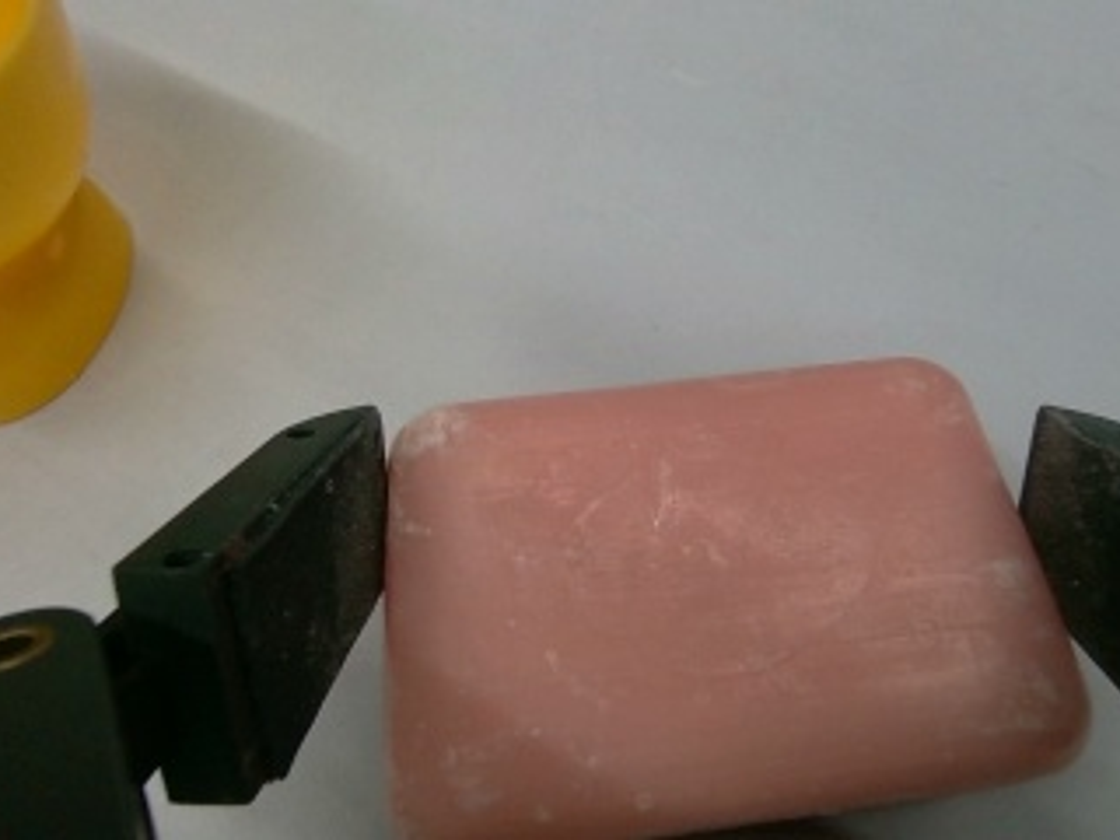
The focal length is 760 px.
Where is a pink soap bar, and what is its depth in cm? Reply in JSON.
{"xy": [726, 631], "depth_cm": 7.7}
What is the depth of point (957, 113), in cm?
16.6
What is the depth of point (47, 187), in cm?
10.1
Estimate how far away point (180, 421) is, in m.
0.13
